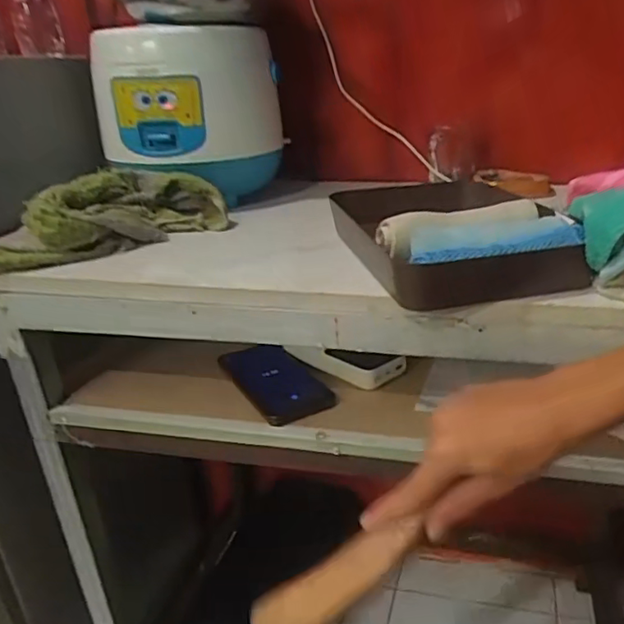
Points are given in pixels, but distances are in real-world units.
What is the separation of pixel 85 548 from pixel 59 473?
119mm

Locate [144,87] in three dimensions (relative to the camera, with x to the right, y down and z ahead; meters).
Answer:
(-0.190, -0.256, 0.722)

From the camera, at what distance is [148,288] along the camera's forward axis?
55.3 centimetres

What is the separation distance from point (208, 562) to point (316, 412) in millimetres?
643

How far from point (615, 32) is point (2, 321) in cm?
106.0

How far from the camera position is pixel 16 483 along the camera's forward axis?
2.526 feet

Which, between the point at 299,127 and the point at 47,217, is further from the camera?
the point at 299,127

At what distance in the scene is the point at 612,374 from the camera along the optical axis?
1.144ft

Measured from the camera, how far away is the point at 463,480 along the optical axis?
1.237 ft

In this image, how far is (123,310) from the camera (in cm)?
57.2

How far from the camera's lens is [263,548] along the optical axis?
1144 millimetres

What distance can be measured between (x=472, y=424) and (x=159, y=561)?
87.3 cm

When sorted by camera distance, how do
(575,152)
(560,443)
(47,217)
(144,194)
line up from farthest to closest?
1. (575,152)
2. (144,194)
3. (47,217)
4. (560,443)

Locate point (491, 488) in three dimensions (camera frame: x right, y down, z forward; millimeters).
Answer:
(118, 116, 376)

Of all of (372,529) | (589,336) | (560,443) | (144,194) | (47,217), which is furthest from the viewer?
(144,194)

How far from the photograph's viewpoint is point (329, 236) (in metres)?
0.668

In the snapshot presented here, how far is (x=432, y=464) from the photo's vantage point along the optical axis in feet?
1.230

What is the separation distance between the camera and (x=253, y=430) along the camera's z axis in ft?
1.975

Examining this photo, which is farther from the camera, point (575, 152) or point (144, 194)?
point (575, 152)

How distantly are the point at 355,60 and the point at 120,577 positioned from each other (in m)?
0.927

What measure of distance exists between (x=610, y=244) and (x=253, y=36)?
1.728 ft

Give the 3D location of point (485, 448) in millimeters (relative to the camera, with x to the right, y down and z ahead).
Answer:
(111, 87, 367)
